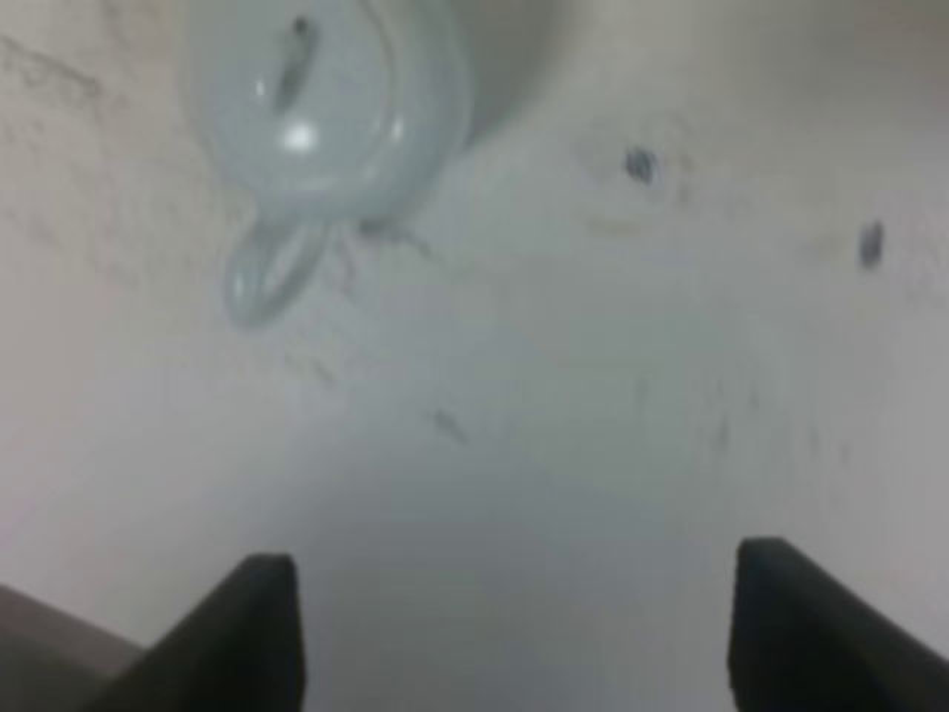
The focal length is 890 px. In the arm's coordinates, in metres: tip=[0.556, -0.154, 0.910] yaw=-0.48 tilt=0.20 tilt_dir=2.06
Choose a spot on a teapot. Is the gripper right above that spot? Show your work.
Teapot: at (319, 97)
Spot straight below the gripper: (573, 315)
Offset right in the image ≈ -0.055 m
Offset up in the image ≈ 0.064 m
Image right, in the arm's axes = (cos(yaw), sin(yaw)) = (cos(-0.48), sin(-0.48)) = (0.887, -0.462)
Image up, in the arm's axes = (-sin(yaw), cos(yaw)) = (0.462, 0.887)
Move = offset right · image right + offset up · image up = -0.055 · (0.887, -0.462) + 0.064 · (0.462, 0.887) = (-0.019, 0.082) m
New position = tip + move = (0.556, -0.154) + (-0.019, 0.082) = (0.537, -0.072) m
Length of the move = √((-0.019)² + 0.082²) = 0.084 m
Lined up (within 0.02 m)? 0.084 ≥ 0.02, so no
